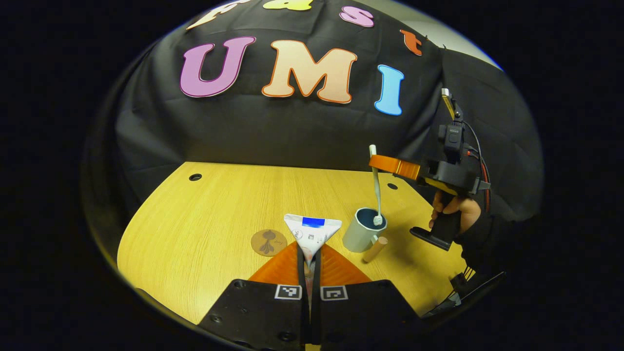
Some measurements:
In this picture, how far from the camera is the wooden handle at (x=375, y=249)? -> 23.6 cm
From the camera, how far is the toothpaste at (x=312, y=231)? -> 12.8 cm
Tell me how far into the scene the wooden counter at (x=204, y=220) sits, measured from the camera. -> 29.7 cm
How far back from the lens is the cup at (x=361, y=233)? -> 26.4 cm
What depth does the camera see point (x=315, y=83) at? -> 50.1 cm
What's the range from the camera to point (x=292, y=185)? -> 51.5 cm
